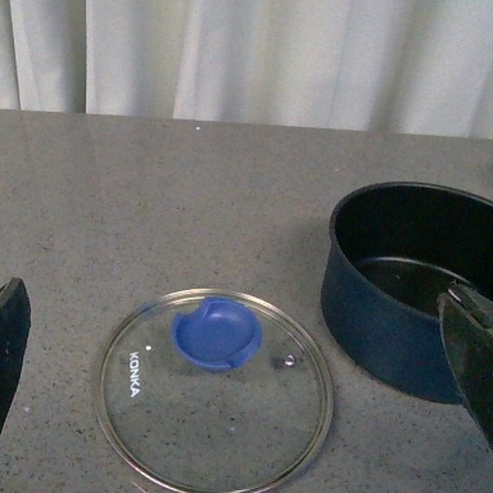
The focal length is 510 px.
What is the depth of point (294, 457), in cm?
31.3
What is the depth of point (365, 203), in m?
0.43
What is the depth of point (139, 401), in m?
0.34
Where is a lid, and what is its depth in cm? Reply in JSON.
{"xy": [213, 390], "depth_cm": 35.3}
